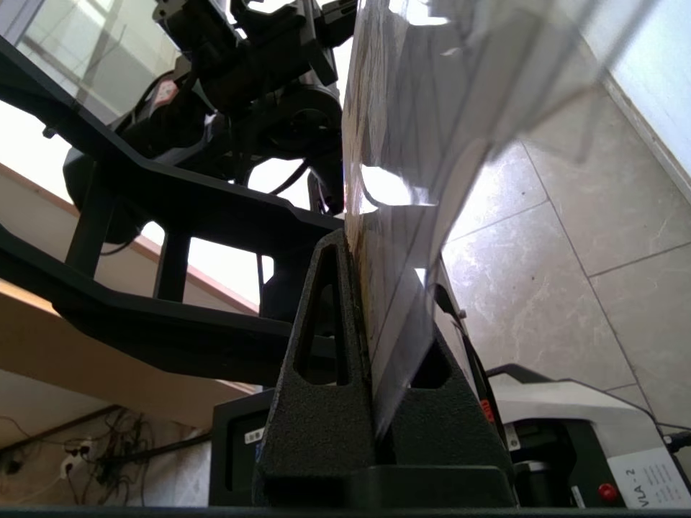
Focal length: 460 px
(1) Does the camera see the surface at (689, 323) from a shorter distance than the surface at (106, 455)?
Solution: yes
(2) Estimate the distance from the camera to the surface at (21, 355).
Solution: 1.2 metres
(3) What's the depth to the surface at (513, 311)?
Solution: 1.4 metres
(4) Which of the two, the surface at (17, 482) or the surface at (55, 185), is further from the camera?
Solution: the surface at (17, 482)
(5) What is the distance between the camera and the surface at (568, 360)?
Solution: 1.2 metres
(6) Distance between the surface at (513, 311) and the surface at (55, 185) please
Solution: 1.3 metres
